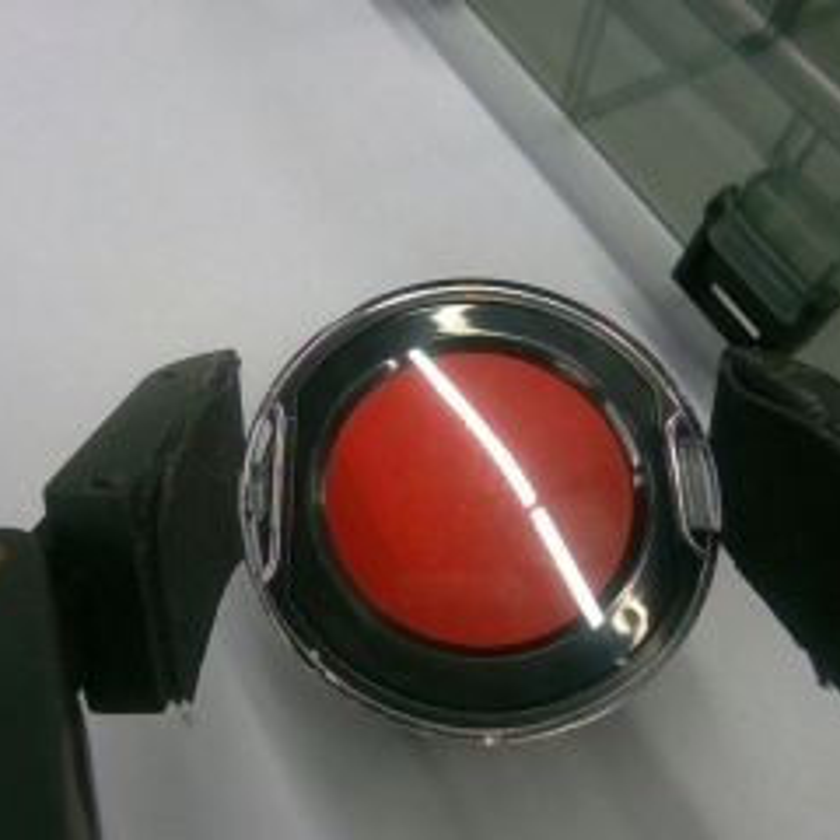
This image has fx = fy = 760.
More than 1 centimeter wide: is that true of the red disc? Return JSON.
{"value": true}
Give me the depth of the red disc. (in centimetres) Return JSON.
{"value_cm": 8.9}
